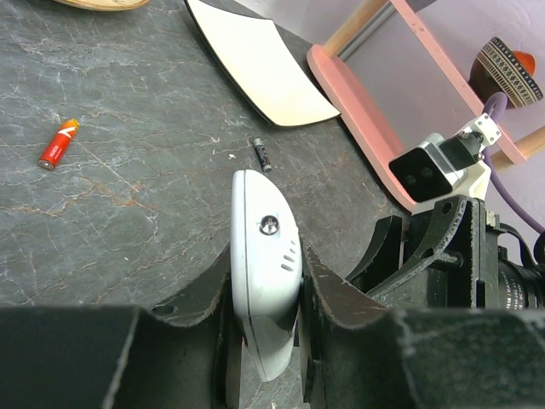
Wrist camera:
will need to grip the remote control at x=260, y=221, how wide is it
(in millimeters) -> 20mm
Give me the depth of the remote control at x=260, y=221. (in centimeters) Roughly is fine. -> 9cm
